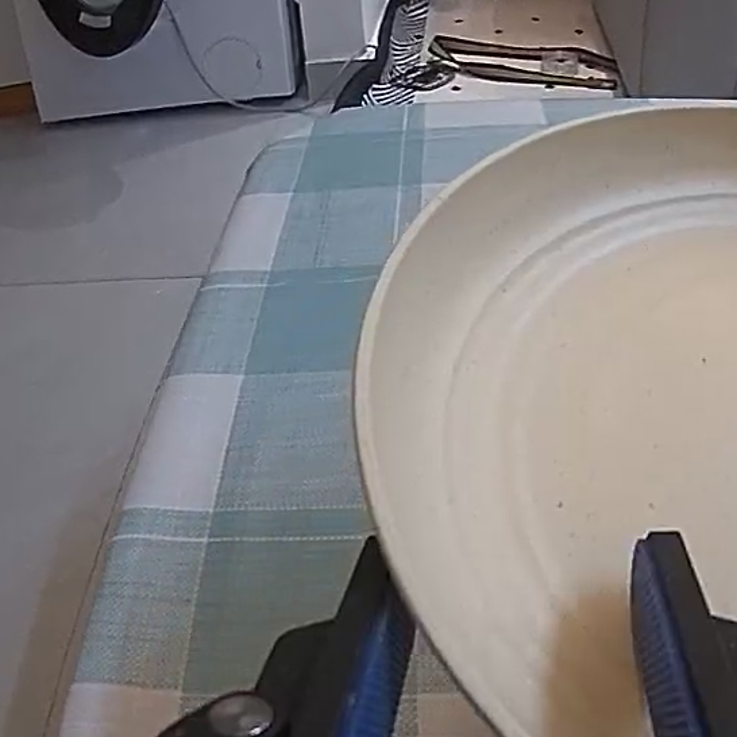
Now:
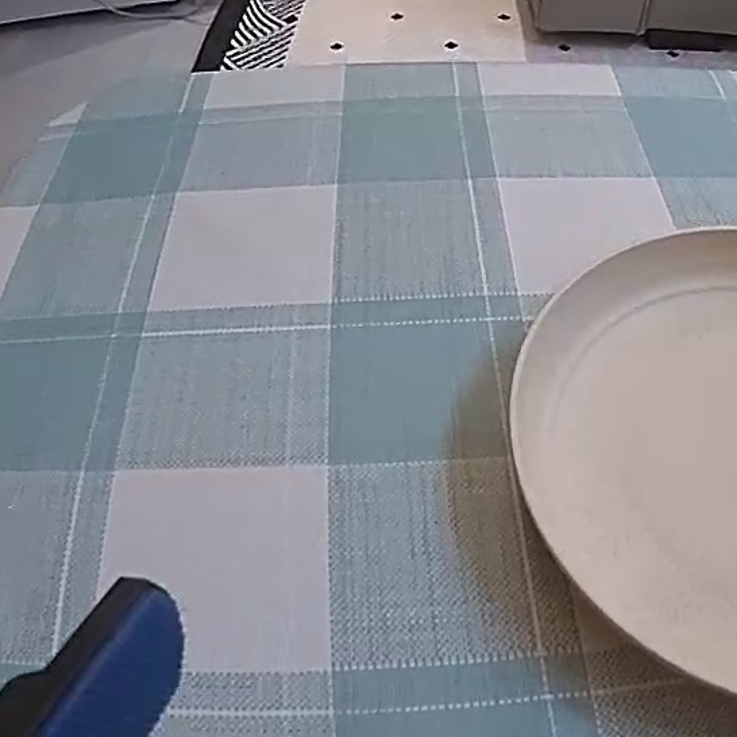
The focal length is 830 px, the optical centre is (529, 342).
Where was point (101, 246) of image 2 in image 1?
[362, 220]
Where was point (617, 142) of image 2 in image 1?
out of view
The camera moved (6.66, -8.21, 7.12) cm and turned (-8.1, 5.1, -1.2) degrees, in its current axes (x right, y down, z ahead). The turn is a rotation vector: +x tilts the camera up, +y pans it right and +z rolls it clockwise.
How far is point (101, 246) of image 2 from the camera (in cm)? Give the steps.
Match in image 1: (362, 220)
Lens distortion: too large to triangulate
Estimated depth ≈ 32.9 cm
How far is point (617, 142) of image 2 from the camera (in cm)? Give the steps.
Match in image 1: out of view, so can't triangulate
Estimated depth ≈ 40.8 cm
